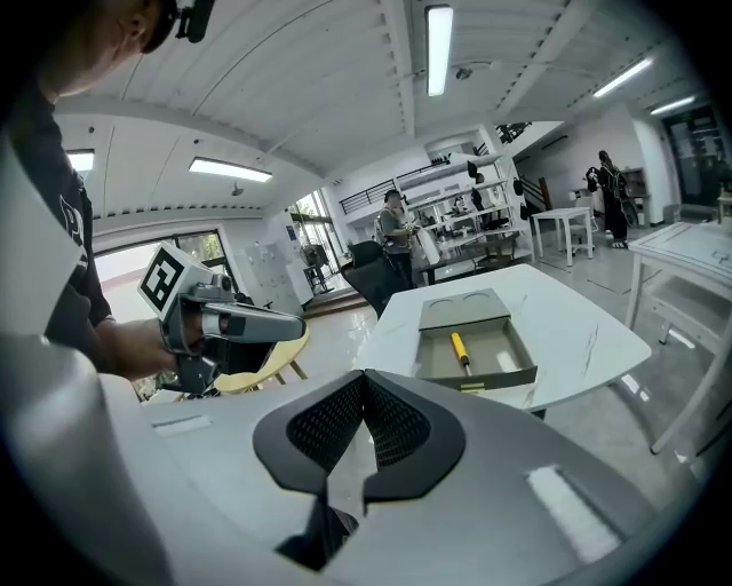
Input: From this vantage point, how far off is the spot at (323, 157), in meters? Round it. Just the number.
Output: 2.73
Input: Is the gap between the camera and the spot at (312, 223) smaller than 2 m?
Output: no
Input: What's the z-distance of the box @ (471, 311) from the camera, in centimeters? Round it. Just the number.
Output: 43
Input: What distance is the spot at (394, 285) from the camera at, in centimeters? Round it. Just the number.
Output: 139
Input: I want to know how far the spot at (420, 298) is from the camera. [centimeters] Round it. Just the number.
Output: 77
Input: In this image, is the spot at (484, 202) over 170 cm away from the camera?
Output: yes
